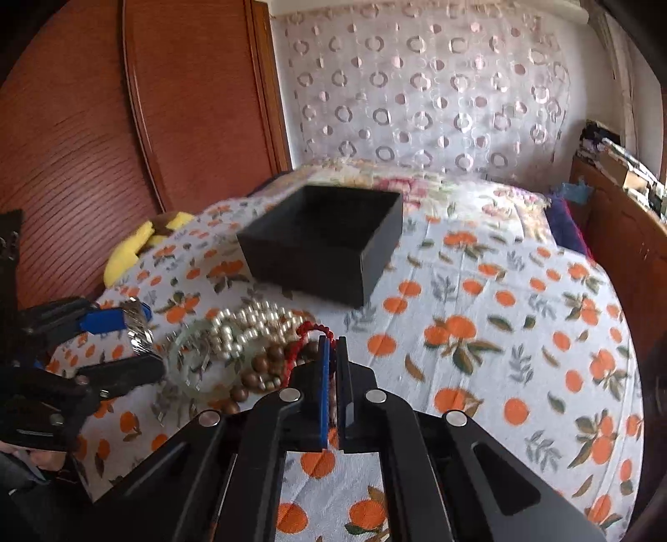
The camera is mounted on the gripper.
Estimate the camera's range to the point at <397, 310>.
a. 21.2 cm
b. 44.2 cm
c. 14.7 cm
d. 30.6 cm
a
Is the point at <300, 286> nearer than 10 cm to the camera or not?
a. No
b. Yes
a
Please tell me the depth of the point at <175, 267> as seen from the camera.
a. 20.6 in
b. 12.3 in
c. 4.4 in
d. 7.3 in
b
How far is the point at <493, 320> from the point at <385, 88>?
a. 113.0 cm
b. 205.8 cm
b
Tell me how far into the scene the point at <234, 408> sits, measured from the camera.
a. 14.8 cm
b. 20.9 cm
a
